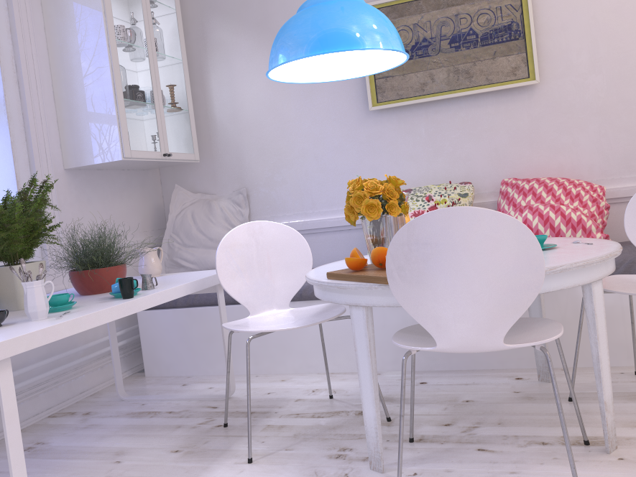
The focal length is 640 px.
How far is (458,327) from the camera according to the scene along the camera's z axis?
1.77 metres

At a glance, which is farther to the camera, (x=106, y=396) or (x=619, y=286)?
(x=106, y=396)

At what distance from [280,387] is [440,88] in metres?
1.91

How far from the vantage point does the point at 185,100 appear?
4.03m

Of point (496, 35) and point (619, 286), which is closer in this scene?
point (619, 286)

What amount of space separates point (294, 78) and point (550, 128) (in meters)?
1.64

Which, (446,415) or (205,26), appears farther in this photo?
(205,26)

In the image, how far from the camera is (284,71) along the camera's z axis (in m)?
2.66

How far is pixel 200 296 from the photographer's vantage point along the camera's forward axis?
3539 mm

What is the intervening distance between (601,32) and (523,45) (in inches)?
16.1

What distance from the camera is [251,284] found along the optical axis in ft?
9.03

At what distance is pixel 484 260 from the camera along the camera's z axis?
1714mm

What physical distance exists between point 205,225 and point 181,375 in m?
0.99

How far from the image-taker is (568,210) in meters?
3.15

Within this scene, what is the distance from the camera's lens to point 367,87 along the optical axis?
150 inches

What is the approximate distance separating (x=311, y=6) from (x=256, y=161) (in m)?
1.85

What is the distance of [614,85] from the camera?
11.3ft

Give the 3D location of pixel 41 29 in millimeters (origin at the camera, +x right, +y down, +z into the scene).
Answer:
(-1501, -1136, 3436)

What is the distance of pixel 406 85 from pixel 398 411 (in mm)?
1963

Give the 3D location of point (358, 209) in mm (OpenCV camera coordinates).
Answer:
(145, -103, 2253)

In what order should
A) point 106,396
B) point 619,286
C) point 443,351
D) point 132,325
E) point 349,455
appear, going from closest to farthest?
point 443,351, point 349,455, point 619,286, point 106,396, point 132,325

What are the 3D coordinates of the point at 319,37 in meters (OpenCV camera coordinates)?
(0.01, -0.71, 2.25)

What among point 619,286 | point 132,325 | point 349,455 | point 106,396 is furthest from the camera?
point 132,325
